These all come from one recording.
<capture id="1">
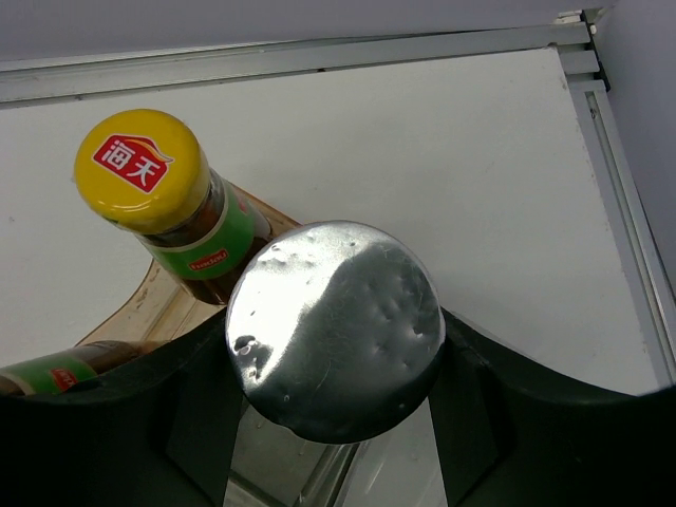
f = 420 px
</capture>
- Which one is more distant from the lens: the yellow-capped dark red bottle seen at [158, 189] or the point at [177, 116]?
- The point at [177, 116].
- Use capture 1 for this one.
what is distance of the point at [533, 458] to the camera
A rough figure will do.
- 6 cm.
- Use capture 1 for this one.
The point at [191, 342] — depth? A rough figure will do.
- 10 cm.
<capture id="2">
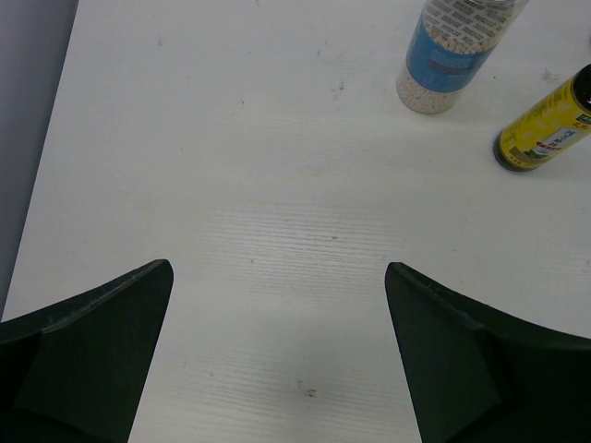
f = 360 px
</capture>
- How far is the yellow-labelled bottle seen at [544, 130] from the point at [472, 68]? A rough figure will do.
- 7 cm.
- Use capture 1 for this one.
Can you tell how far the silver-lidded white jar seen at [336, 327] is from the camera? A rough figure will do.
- 10 cm.
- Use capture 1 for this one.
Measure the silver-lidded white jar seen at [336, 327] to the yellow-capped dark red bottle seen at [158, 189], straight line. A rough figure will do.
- 6 cm.
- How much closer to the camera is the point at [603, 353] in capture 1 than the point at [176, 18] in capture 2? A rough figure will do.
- 8 cm.
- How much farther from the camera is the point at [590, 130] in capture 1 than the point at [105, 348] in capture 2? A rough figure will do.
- 25 cm.
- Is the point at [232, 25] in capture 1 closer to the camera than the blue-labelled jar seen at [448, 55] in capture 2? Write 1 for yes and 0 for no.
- 0
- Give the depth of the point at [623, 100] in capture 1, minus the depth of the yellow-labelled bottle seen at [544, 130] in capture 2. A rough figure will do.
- 10 cm.
